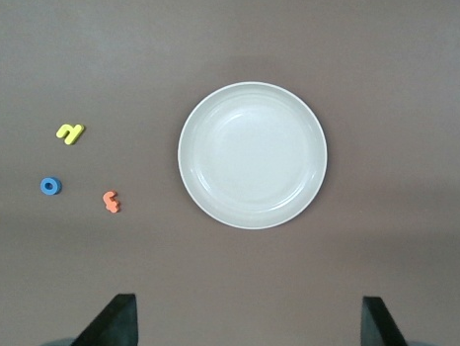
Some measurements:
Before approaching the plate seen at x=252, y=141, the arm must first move 21 mm left and 50 mm up.
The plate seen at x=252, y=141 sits 526 mm from the camera.
